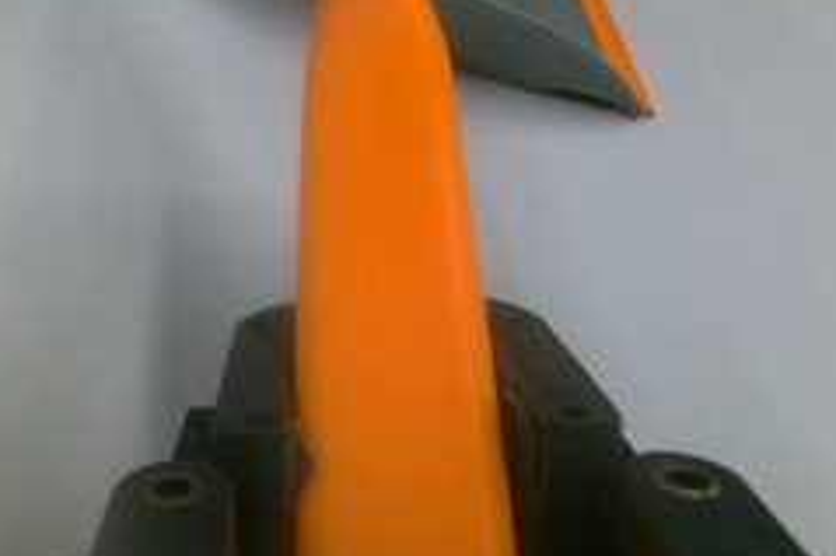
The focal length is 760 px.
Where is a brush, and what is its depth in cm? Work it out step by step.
Pixel: (386, 253)
Endpoints: (294, 323), (487, 321)
Span in the image = sqrt((487 - 294)^2 + (323 - 321)^2) = 193 px
Physical span ≈ 2.2 cm
Distance = focal length * physical span / span in the image = 760 * 2.2 / 193 = 8.7 cm
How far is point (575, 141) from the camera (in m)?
0.224
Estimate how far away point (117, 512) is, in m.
0.066
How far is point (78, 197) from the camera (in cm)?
17.1
